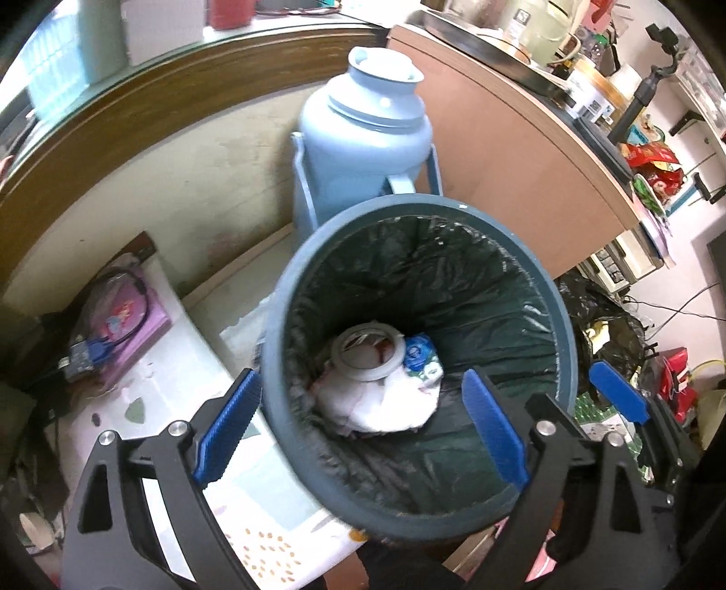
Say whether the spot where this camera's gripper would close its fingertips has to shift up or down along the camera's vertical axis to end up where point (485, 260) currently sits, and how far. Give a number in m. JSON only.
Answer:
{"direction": "up", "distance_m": 0.070}

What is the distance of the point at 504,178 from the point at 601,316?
600mm

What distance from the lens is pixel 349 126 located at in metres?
0.22

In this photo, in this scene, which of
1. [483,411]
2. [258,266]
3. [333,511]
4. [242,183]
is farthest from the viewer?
[258,266]

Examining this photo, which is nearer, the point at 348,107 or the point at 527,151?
the point at 348,107

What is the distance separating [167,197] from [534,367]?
1.606 feet

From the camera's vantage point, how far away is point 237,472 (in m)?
0.25

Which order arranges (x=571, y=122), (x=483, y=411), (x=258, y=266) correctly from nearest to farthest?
(x=483, y=411) → (x=571, y=122) → (x=258, y=266)

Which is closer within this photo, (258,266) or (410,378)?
(410,378)

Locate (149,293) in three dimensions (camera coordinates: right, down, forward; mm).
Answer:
(-275, -3, 288)

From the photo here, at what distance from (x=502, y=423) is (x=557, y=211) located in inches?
12.64

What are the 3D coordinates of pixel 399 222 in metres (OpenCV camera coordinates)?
(0.032, -0.063, 0.231)

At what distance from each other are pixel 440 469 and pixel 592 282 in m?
0.77

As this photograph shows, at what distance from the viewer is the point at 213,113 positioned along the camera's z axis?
0.24m

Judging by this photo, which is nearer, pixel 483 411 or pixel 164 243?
pixel 483 411

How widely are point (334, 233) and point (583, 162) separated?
0.952ft

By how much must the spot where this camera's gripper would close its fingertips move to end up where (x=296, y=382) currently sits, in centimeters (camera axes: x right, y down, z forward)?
(-4.1, 2.0, 3.9)

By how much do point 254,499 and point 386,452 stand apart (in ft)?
0.55

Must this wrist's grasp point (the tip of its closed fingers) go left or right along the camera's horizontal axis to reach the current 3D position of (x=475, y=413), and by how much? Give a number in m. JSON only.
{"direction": "right", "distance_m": 0.045}

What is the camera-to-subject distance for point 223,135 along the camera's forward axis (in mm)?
292

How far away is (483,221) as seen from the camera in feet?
0.77

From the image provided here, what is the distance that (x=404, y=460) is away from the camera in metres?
0.26

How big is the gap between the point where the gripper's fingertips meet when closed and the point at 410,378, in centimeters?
26.3

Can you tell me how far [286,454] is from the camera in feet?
0.45

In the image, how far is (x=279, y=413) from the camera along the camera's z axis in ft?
0.46

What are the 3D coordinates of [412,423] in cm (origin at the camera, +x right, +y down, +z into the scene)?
(6.5, 16.2, 32.6)

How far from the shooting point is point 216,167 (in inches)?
12.93
